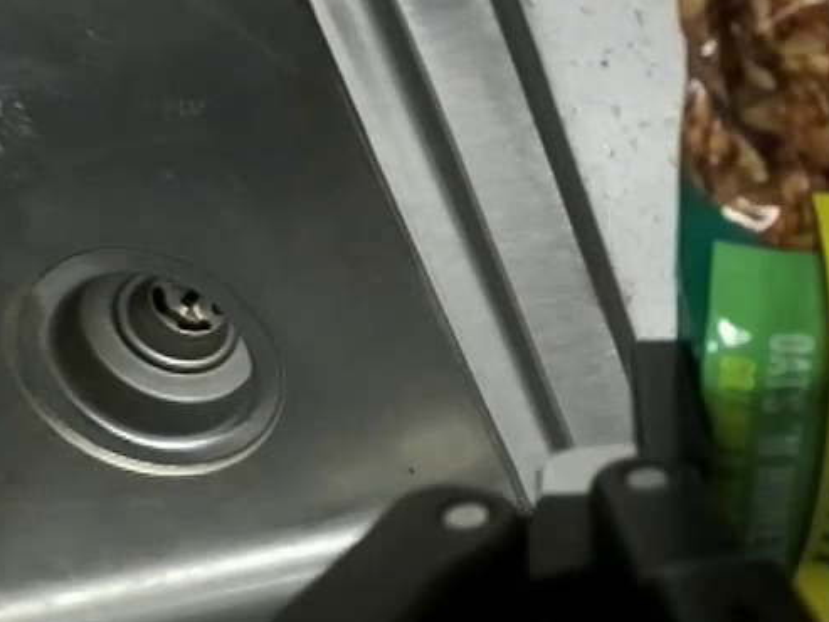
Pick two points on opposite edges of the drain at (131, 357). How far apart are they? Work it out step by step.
Actual size ≈ 11.6 cm
Edge pixels: (11, 328), (281, 395)
Size in the image = √((281 − 11)² + (395 − 328)²) = 278 px
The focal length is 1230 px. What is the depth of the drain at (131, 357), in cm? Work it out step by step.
Distance = focal length × actual size / size in the image = 1230 × 11.6 / 278 = 51.3 cm
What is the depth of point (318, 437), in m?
0.55
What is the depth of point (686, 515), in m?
0.12
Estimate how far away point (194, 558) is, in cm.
57.1
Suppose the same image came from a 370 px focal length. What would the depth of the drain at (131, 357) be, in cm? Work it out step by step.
Distance = focal length × actual size / size in the image = 370 × 11.6 / 278 = 15.4 cm
